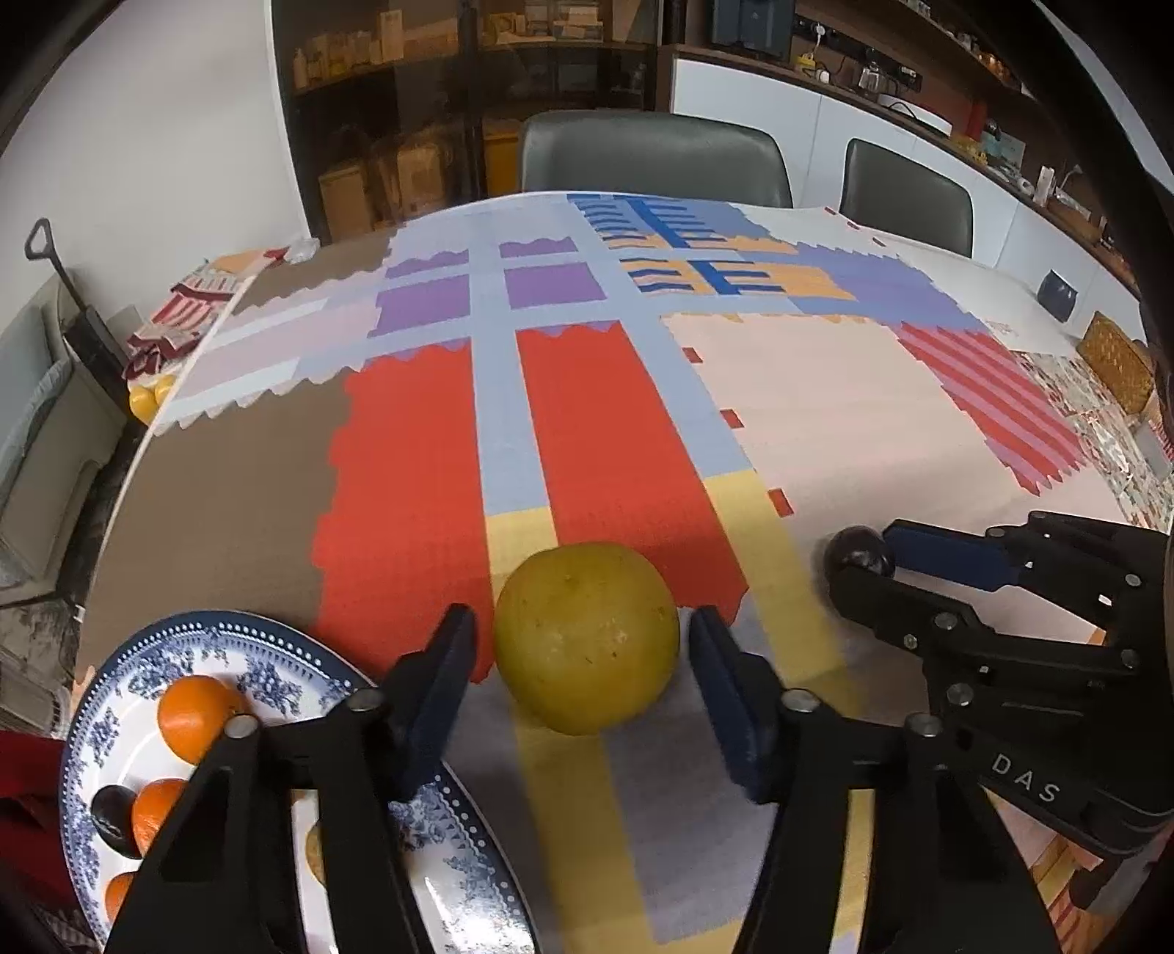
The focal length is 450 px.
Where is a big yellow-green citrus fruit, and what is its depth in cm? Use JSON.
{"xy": [588, 639], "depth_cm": 9.3}
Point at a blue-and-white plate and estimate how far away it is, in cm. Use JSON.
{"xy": [309, 661], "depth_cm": 11.5}
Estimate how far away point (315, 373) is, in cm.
22.1
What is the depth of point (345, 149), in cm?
74.0
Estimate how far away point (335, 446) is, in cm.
18.6
